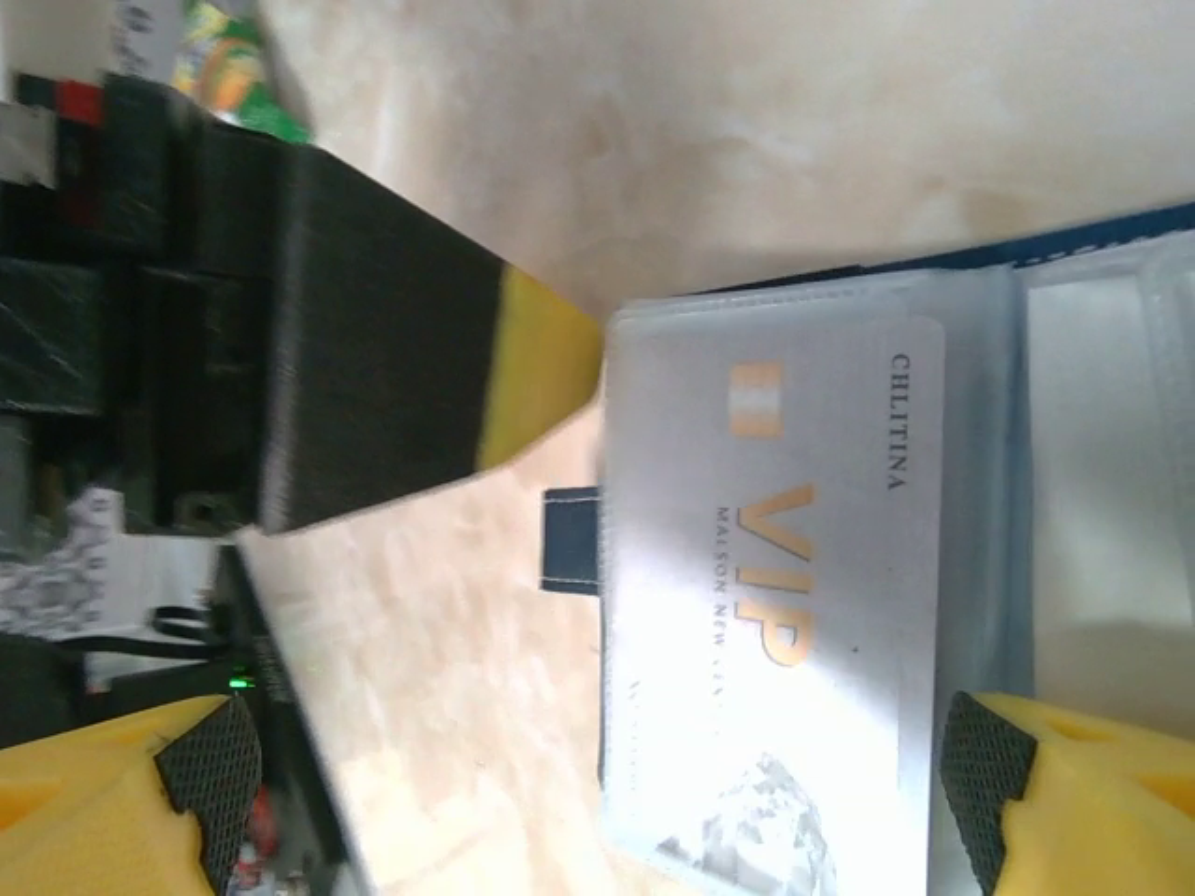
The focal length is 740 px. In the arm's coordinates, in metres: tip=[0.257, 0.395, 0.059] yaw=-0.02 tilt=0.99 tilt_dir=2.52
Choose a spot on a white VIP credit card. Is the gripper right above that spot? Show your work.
White VIP credit card: pixel (770, 523)
Going straight down, the gripper lands at: (740, 696)
Offset right in the picture ~ 0.005 m
Offset up in the picture ~ 0.026 m
Picture right, in the arm's axes = (cos(yaw), sin(yaw)) = (cos(-0.02), sin(-0.02)) = (1.000, -0.020)
Picture up, in the arm's axes = (-sin(yaw), cos(yaw)) = (0.020, 1.000)
Move = offset right * picture right + offset up * picture up = 0.005 * (1.000, -0.020) + 0.026 * (0.020, 1.000) = (0.006, 0.026) m
Target = tip + move = (0.257, 0.395) + (0.006, 0.026) = (0.263, 0.421) m
Distance to move = sqrt(0.006**2 + 0.026**2) = 0.027 m
Lined up (within 0.02 m)? 0.027 >= 0.02, so no
